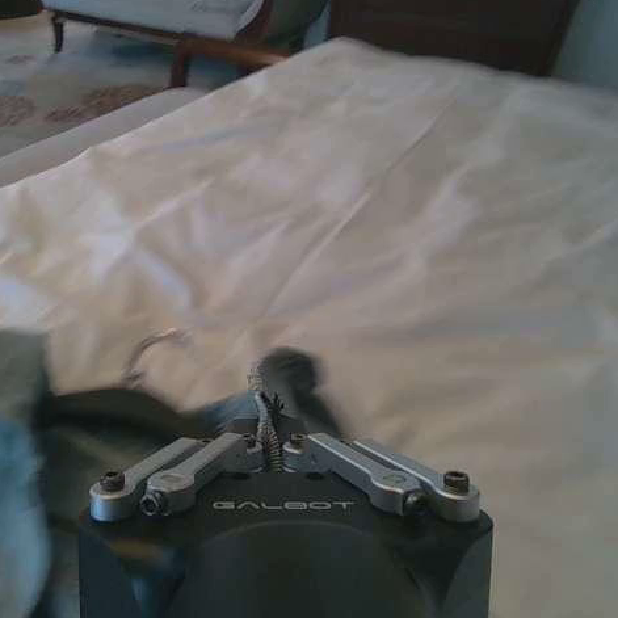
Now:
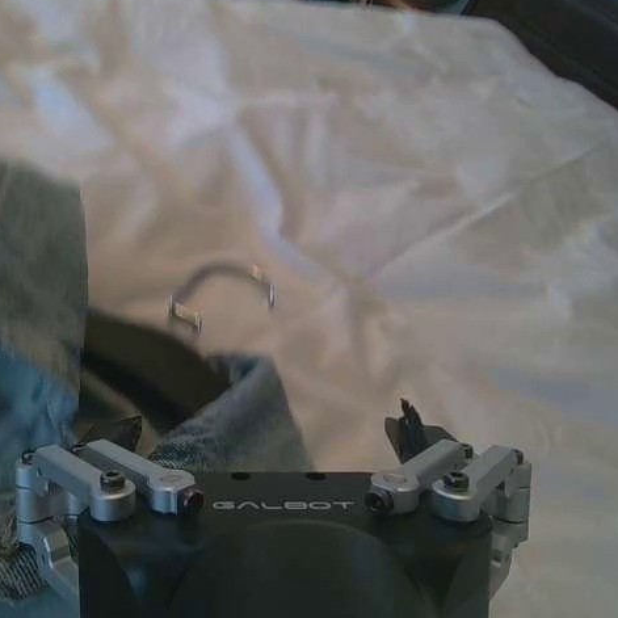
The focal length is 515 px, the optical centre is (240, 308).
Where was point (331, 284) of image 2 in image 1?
[238, 328]
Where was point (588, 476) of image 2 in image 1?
[464, 381]
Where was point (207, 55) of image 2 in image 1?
[103, 201]
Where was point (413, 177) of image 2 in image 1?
[284, 218]
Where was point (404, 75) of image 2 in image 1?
[265, 131]
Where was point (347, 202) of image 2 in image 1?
[236, 262]
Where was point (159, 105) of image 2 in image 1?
[80, 256]
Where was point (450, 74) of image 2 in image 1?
[306, 108]
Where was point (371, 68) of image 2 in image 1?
[236, 141]
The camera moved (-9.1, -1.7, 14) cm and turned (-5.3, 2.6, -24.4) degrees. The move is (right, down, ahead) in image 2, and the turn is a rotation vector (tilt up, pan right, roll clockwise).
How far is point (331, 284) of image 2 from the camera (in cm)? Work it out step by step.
Match in image 1: (238, 328)
Lens distortion: small
Corrected for the turn = (238, 328) rotated by (5.3, -2.6, 24.4) degrees = (217, 274)
Disparity in x = 217 - 331 = -114 px
Pixels from centre = 217 - 240 = -23 px
Depth = (focal length * move right - pixels from centre * move ahead) / disparity = (515 * (-9.1) - (-23) * 14) / (-114) = (-4686.5 - (-322)) / (-114) = -4364.5 / (-114) = 38.3 cm
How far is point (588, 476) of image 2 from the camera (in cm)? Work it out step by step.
Match in image 1: (464, 381)
Lens distortion: small
Corrected for the turn = (464, 381) rotated by (5.3, -2.6, 24.4) degrees = (396, 412)
Disparity in x = 396 - 588 = -192 px
Pixels from centre = 396 - 240 = 156 px
Depth = (focal length * move right - pixels from centre * move ahead) / disparity = (515 * (-9.1) - 156 * 14) / (-192) = (-4686.5 - 2184) / (-192) = -6870.5 / (-192) = 35.8 cm
